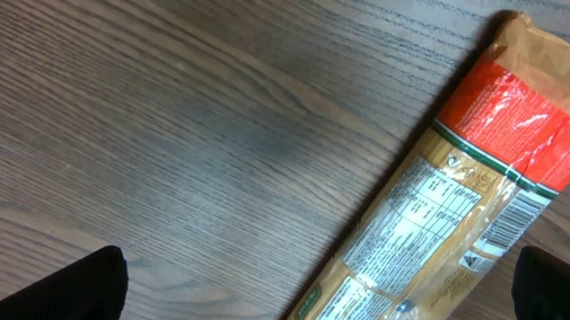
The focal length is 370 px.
The barcode seen at (524, 209) sits sixteen centimetres from the gripper's fingertips.
